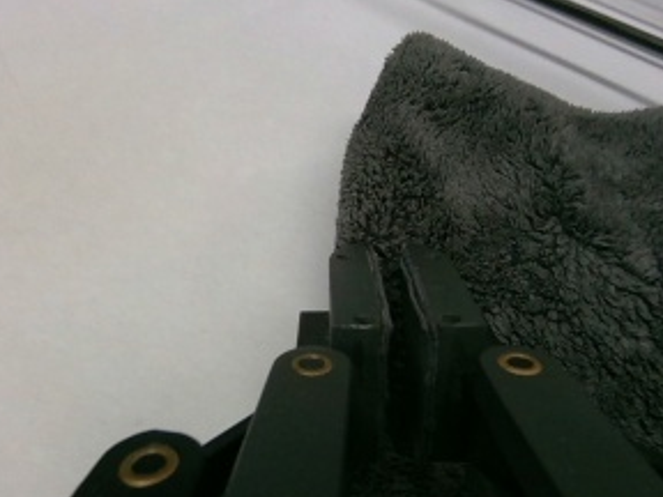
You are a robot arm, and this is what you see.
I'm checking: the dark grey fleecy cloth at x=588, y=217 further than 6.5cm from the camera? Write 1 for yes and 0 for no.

1

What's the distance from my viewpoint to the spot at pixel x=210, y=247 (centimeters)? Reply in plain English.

The distance from the camera to the spot at pixel x=210, y=247 is 15.2cm.

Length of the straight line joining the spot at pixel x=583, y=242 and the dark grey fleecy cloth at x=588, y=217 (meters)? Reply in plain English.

Measured point to point, the spot at pixel x=583, y=242 and the dark grey fleecy cloth at x=588, y=217 are 0.007m apart.

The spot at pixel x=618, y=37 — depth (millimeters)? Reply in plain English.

In this image, the depth of the spot at pixel x=618, y=37 is roughly 186mm.

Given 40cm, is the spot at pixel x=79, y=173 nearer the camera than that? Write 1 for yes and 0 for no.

1

